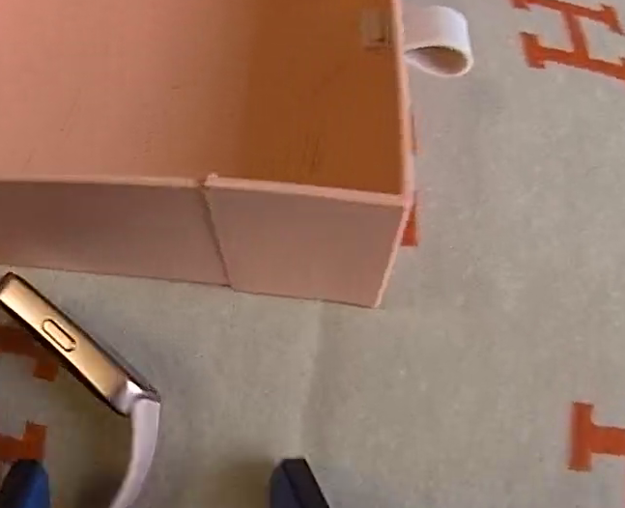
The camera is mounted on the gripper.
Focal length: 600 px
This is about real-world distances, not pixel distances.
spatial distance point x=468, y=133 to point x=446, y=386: 72 millimeters
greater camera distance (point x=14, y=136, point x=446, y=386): Point x=14, y=136
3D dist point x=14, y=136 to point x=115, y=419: 95 millimeters
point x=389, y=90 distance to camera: 122 millimeters
